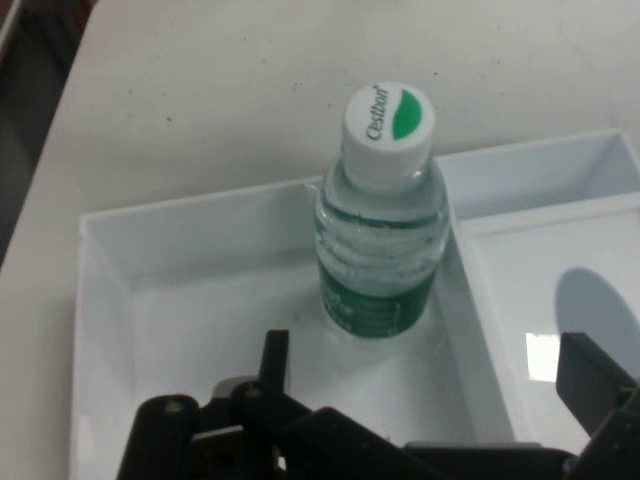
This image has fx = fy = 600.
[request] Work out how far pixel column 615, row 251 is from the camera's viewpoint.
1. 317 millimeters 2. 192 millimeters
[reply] 1. 317 millimeters
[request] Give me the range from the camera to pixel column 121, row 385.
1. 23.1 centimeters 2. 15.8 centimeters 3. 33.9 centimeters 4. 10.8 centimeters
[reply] 3. 33.9 centimeters
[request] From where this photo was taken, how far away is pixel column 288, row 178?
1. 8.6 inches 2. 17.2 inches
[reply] 2. 17.2 inches
